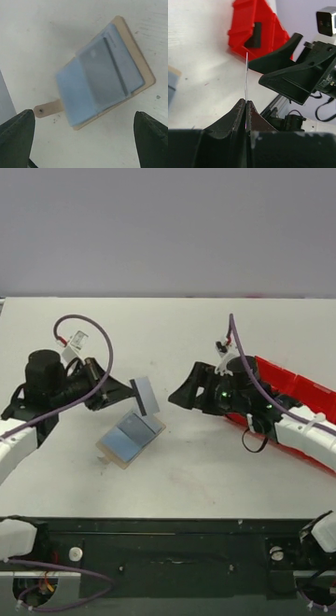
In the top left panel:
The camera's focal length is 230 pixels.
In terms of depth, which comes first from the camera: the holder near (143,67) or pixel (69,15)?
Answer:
holder near (143,67)
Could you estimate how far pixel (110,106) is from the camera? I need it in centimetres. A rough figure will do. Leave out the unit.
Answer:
31
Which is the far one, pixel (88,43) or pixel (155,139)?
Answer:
pixel (88,43)
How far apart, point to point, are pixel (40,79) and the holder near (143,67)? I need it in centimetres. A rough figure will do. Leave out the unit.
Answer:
21
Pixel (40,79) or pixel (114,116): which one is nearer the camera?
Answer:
pixel (114,116)
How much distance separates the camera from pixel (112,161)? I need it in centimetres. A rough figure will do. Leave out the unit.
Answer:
32
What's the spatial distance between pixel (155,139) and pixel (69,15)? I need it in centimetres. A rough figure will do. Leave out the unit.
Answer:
31
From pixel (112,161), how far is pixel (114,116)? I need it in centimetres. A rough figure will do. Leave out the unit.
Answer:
6
